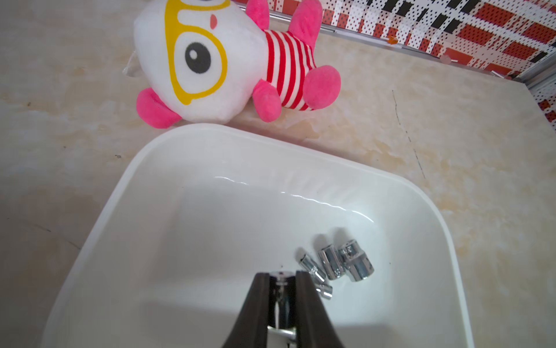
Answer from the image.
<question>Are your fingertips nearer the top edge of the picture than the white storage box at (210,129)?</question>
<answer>No.</answer>
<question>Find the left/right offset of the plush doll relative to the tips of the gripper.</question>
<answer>Left by 0.046 m.</answer>
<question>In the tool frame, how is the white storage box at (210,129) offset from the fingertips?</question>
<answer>Left by 0.053 m, up by 0.048 m, forward by 0.085 m.</answer>
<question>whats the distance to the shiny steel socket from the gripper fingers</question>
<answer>0.017 m.</answer>
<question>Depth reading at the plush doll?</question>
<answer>0.172 m.</answer>
